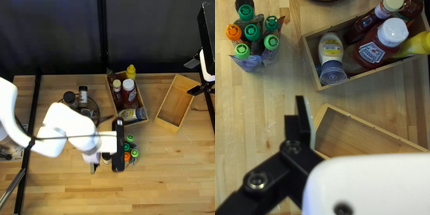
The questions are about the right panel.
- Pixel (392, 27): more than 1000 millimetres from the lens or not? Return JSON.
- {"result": false}
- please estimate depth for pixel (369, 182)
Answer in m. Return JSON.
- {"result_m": 0.075}
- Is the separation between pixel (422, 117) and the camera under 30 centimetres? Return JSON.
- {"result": false}
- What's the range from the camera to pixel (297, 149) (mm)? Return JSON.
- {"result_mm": 104}
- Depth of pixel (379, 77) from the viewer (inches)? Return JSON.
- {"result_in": 27.0}
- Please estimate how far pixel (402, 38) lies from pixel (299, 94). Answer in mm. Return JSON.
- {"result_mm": 284}
